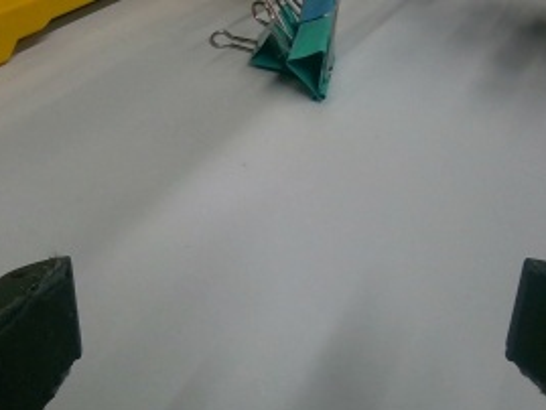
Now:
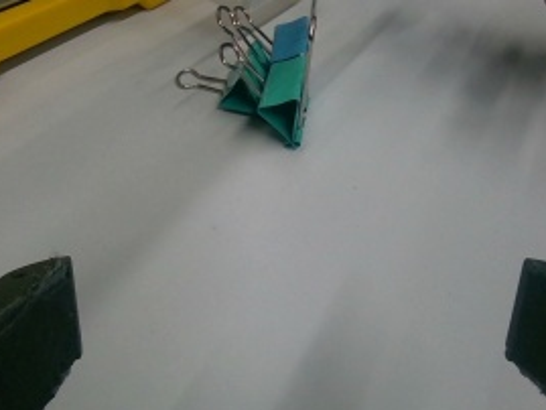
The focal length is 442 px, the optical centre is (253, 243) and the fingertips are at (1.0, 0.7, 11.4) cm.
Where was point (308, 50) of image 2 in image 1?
[334, 11]
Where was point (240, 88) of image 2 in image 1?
[270, 45]
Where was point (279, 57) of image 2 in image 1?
[307, 17]
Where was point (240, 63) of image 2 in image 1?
[271, 20]
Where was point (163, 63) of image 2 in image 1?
[199, 24]
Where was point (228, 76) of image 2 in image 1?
[259, 36]
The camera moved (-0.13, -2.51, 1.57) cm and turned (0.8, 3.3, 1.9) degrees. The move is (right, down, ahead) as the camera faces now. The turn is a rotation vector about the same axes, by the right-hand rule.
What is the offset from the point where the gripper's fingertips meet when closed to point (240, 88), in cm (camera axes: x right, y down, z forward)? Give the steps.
Same point in image 1: (270, 45)
Lens distortion: small
With the camera's turn undone = (270, 45) rotated by (-0.8, -3.3, -1.9) degrees = (238, 52)
Parallax in y = 52 - 88 = -36 px
Pixels from centre = 52 - 243 = -191 px
Depth = (focal length * move down - pixels from centre * move ahead) / parallax = (442 * (-2.51) - (-191) * 1.57) / (-36) = (-1109.42 - (-299.87)) / (-36) = -809.55 / (-36) = 22.5 cm
Right of the camera = (x - centre x) * depth / focal length = (240 - 253) * 22.5 / 442 = -0.7 cm
Down from the camera = (y - centre y) * depth / focal length = (88 - 243) * 22.5 / 442 = -7.9 cm
Offset = (right, down, depth) - fingertips = (-0.7, -7.9, 22.5) - (1.0, 0.7, 11.4) = (-1.7, -8.6, 11.1) cm
Between the fingers? no
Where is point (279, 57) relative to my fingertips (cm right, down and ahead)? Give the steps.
Same point in image 1: (307, 17)
Lens distortion: small
With the camera's turn undone = (307, 17) rotated by (-0.8, -3.3, -1.9) degrees = (274, 25)
Parallax in y = 25 - 57 = -32 px
Pixels from centre = 25 - 243 = -218 px
Depth = (focal length * move down - pixels from centre * move ahead) / parallax = (442 * (-2.51) - (-218) * 1.57) / (-32) = (-1109.42 - (-342.26)) / (-32) = -767.16 / (-32) = 24.0 cm
Right of the camera = (x - centre x) * depth / focal length = (279 - 253) * 24.0 / 442 = 1.4 cm
Down from the camera = (y - centre y) * depth / focal length = (57 - 243) * 24.0 / 442 = -10.1 cm
Offset = (right, down, depth) - fingertips = (1.4, -10.1, 24.0) - (1.0, 0.7, 11.4) = (0.4, -10.8, 12.6) cm
Between the fingers? no
